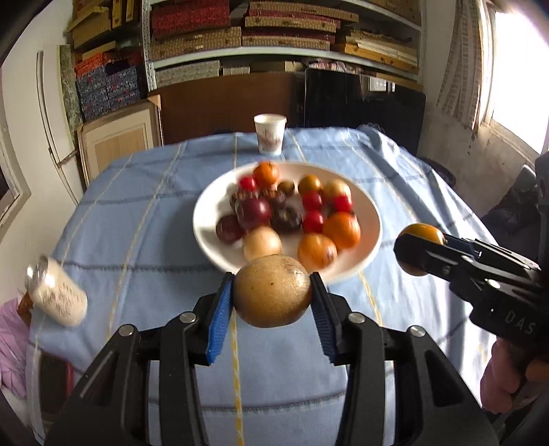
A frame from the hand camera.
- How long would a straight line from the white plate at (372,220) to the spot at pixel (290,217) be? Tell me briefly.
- Roughly 4.6 inches in a straight line.
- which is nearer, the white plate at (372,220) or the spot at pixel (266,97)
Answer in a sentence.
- The closer one is the white plate at (372,220).
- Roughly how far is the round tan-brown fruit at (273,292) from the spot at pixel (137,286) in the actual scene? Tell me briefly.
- About 8.5 inches.
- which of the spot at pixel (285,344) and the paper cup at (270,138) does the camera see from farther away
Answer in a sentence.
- That's the paper cup at (270,138).
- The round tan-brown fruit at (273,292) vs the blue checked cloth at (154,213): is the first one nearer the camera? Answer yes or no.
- yes
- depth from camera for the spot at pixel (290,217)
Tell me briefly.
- 10.8 inches or so.
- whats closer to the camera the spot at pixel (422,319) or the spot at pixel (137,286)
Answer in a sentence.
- It looks like the spot at pixel (422,319) is nearer.
